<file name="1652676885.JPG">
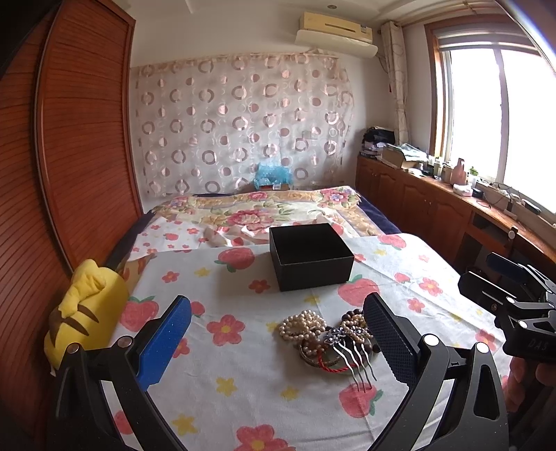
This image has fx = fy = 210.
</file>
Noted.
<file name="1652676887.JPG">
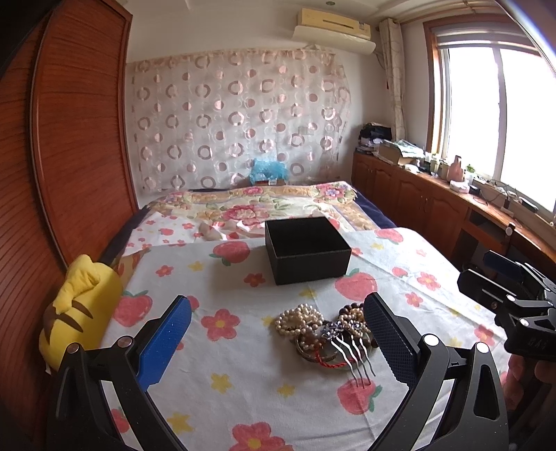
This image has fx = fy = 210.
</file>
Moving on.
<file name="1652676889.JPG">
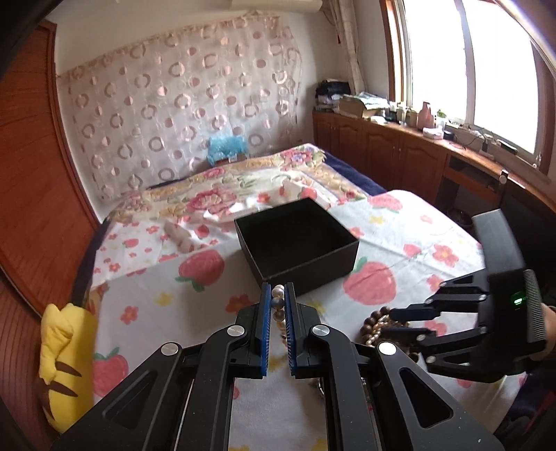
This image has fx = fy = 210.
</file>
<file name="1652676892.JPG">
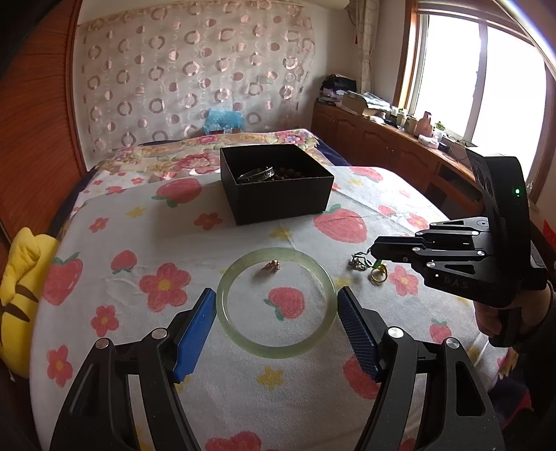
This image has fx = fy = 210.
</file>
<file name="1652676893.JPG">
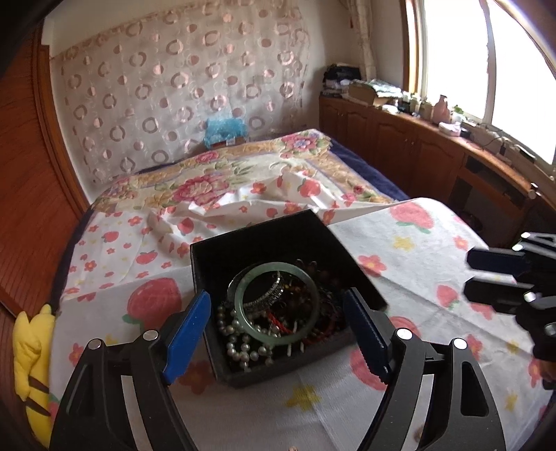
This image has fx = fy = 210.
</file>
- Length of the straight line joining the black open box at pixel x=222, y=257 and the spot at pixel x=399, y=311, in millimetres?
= 186
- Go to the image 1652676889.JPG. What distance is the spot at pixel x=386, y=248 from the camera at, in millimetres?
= 307
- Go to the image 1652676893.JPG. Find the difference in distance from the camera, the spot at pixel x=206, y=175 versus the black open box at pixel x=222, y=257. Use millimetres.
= 807
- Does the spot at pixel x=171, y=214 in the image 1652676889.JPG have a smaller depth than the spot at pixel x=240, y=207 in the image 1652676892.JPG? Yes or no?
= no
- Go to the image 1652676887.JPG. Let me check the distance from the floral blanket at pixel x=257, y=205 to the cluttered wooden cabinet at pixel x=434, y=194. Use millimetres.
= 1250
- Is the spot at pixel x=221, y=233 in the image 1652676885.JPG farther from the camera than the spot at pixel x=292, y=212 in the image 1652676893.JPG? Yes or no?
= yes
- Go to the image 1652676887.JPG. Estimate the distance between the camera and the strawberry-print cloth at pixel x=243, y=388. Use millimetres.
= 191
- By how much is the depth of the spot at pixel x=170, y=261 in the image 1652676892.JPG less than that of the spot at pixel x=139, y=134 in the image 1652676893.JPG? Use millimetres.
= 1195
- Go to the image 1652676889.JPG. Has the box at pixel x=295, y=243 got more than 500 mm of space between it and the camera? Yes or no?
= no
